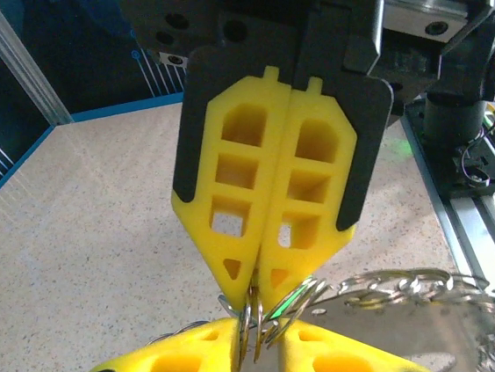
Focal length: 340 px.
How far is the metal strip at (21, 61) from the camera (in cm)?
72.2
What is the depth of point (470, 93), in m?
0.334
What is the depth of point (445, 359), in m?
0.262
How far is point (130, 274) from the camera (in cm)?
40.1
